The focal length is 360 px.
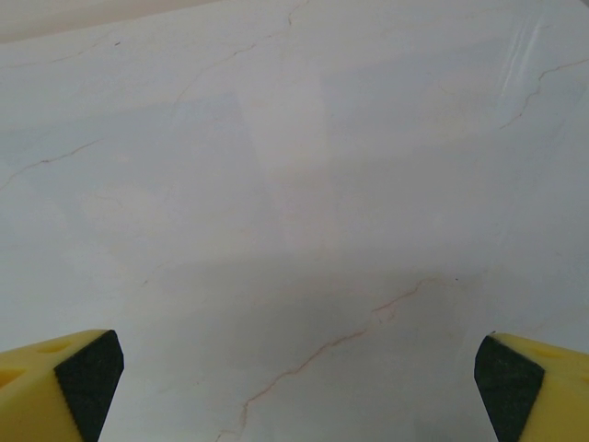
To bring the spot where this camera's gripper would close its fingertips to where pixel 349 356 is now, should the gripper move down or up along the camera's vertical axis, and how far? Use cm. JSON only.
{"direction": "down", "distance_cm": 2.9}

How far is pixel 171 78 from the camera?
0.328 m

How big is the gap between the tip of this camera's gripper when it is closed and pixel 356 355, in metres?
0.082

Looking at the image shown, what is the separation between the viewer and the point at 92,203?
252 millimetres

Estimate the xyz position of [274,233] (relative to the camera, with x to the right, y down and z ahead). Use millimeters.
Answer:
(-11, 7, 212)

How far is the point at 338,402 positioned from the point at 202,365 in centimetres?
6.7

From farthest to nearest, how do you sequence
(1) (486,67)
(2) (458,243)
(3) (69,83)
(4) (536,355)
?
(3) (69,83)
(1) (486,67)
(2) (458,243)
(4) (536,355)

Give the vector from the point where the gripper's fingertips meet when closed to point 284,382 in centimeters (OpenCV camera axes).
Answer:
(-0.5, 4.0, 7.1)

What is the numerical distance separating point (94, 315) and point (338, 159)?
0.173m

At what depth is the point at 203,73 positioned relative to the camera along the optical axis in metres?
0.325

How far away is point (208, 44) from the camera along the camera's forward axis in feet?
1.160

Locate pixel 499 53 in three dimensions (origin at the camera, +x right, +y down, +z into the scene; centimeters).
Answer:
(15.8, -12.8, 27.4)

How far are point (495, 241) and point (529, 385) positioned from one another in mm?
129

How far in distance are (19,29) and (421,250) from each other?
52.7cm

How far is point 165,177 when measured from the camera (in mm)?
255

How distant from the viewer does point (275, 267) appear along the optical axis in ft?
0.654

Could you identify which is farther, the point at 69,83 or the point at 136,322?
the point at 69,83

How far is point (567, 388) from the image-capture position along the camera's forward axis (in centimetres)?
6.4

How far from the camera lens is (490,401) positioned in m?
0.088

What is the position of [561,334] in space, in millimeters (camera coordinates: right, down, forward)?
(118, 50, 157)

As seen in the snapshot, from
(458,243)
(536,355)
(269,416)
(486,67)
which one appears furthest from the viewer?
(486,67)

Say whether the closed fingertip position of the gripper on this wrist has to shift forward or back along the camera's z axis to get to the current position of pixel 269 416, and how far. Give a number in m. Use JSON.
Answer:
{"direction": "forward", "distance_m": 0.063}

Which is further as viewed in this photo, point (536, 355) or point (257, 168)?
point (257, 168)

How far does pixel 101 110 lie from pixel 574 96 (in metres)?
0.365

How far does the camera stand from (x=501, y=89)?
0.251 metres

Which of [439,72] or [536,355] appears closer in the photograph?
[536,355]

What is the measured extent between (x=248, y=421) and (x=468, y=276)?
0.125 meters
